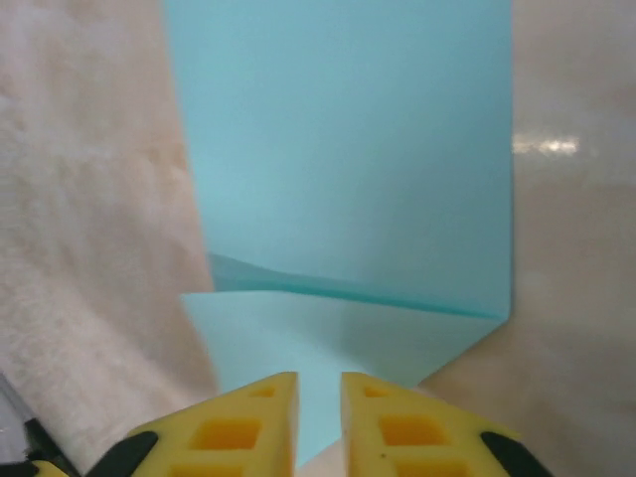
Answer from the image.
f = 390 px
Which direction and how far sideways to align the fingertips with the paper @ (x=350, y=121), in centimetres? The left/right displacement of the paper @ (x=350, y=121) relative to the tool tip is 0.7 cm right.
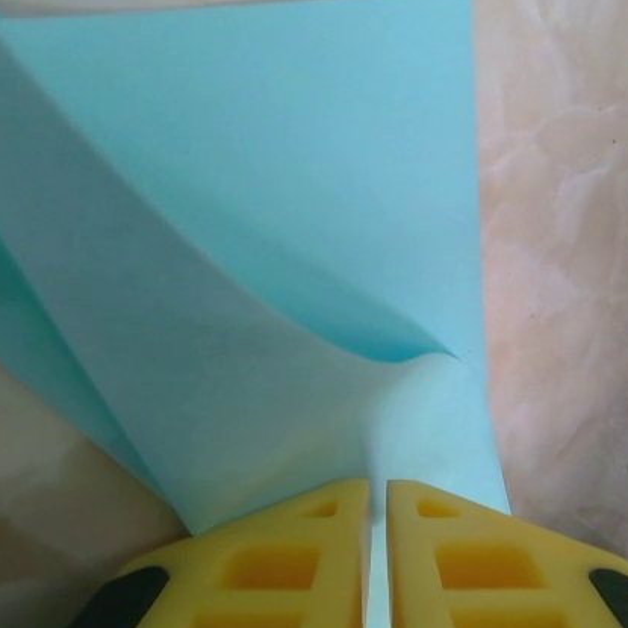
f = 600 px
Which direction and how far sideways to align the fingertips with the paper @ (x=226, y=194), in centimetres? The left/right displacement of the paper @ (x=226, y=194) relative to the tool tip is 1.8 cm left.
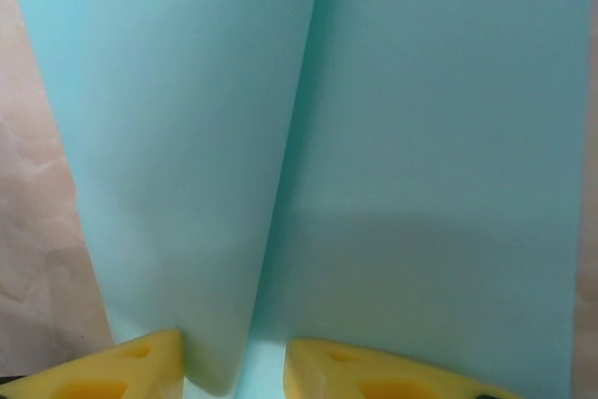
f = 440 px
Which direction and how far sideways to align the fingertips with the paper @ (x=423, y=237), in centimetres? The left/right displacement of the paper @ (x=423, y=237) relative to the tool tip is 2.7 cm right.
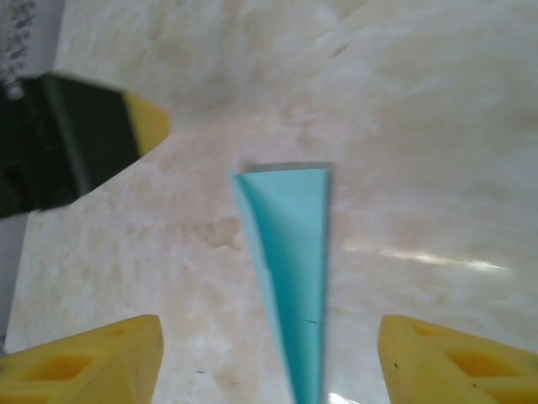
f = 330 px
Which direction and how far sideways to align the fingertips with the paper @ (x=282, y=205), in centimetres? The left/right displacement of the paper @ (x=282, y=205) relative to the tool tip is 1.0 cm right.
